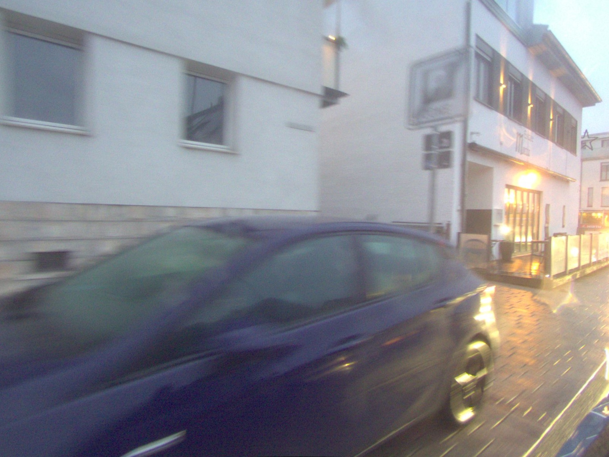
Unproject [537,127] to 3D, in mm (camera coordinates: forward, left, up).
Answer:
(14630, -8935, 3753)

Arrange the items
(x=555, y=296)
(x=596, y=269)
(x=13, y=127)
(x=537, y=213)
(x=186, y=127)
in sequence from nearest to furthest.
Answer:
(x=13, y=127)
(x=186, y=127)
(x=555, y=296)
(x=596, y=269)
(x=537, y=213)

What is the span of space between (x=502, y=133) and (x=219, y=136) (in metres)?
9.72

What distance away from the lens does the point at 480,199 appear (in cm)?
1188

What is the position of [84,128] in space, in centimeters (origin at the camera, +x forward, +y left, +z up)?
(460, 271, 119)

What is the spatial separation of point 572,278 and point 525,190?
562 cm

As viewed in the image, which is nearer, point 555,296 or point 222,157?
point 222,157

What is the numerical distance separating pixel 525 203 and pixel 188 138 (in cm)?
1275

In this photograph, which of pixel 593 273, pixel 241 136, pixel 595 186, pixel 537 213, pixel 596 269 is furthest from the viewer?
pixel 595 186

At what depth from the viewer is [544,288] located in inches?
324

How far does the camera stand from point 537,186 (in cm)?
1457

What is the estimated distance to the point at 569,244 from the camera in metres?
9.09

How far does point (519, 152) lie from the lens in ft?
42.1

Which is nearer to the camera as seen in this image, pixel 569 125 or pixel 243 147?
pixel 243 147

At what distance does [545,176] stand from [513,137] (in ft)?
12.9

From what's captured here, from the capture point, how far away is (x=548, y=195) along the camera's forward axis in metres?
15.6

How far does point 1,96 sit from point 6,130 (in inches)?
14.0

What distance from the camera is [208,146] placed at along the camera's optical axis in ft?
18.3

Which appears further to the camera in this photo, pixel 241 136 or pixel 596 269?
pixel 596 269

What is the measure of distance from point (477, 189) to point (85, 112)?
1125 centimetres

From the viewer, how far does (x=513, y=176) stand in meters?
12.6

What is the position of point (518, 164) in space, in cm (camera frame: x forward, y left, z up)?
(1293, -726, 208)

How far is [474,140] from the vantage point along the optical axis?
10.00 meters
